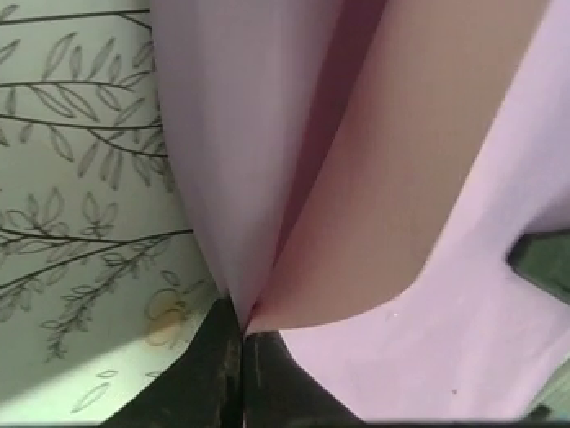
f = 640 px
the spot at (358, 84) distance from lens: 12.7 cm
depth to the spot at (378, 48): 12.4 cm
the spot at (476, 338) depth value: 22.5 cm
the spot at (549, 209)/the spot at (191, 159) closer to camera: the spot at (191, 159)
